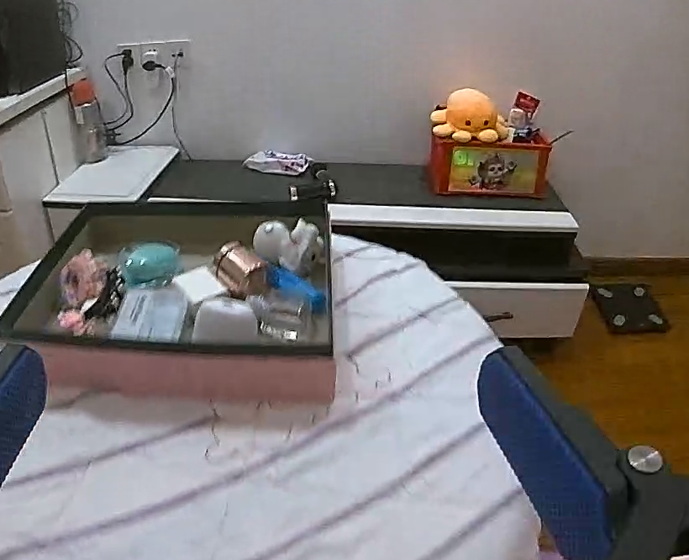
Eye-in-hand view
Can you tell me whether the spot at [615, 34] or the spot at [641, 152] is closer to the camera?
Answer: the spot at [615, 34]
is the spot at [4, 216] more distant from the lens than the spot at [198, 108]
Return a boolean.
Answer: false
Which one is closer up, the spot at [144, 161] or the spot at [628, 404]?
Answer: the spot at [628, 404]
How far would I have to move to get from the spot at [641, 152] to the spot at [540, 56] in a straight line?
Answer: approximately 0.51 meters
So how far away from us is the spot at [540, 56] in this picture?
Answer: approximately 1.38 meters
